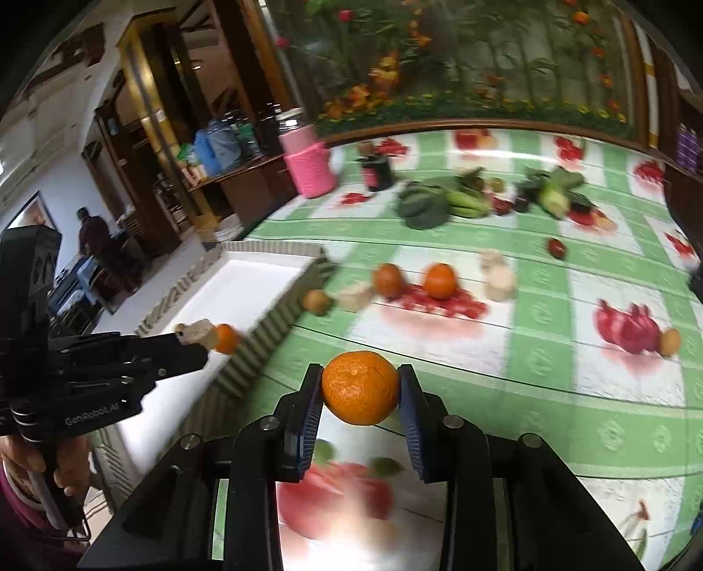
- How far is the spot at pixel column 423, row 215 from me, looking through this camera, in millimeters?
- 332 mm
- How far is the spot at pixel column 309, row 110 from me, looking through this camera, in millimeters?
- 1196 mm
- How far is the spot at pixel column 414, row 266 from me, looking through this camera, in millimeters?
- 277 mm
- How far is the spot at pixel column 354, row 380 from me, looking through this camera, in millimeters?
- 101 mm
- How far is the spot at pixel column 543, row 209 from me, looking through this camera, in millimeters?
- 298 mm
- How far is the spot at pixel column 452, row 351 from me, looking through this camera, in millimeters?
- 196 mm
